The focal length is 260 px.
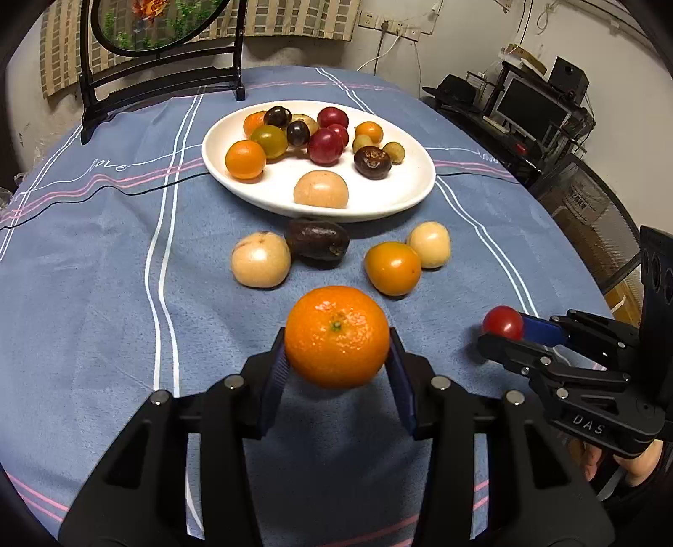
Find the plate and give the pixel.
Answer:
(416, 185)

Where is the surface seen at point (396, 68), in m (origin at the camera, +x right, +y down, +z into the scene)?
(0.310, -1.015, 1.012)

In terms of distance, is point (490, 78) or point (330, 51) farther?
point (490, 78)

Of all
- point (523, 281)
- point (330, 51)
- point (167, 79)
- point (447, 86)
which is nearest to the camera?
point (523, 281)

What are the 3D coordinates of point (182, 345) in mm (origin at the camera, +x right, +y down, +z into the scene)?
(-94, 48, 134)

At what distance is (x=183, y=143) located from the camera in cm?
26.6

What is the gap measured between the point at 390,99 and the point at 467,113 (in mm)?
747

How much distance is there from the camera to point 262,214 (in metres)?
0.21

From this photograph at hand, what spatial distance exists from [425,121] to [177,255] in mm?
467

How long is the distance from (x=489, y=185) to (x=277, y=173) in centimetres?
29.6

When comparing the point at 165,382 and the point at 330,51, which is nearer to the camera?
the point at 165,382

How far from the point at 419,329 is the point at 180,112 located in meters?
0.48

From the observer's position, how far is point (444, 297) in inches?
7.64

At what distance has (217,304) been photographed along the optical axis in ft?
0.51

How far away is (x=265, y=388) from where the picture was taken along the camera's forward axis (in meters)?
0.08

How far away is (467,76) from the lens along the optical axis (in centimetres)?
104.7

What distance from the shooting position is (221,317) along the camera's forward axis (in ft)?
0.49

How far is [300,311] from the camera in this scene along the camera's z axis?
0.10 m
